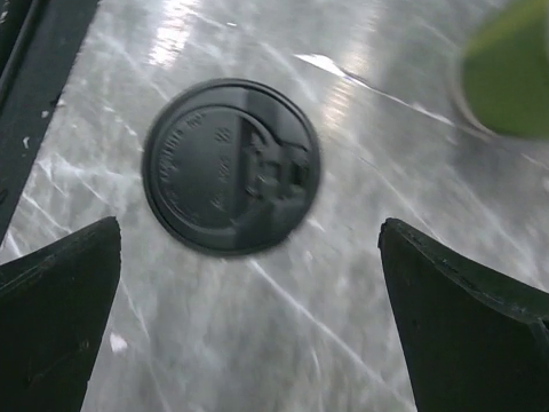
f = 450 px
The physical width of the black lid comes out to 8.9 cm.
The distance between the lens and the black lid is 22.1 cm.
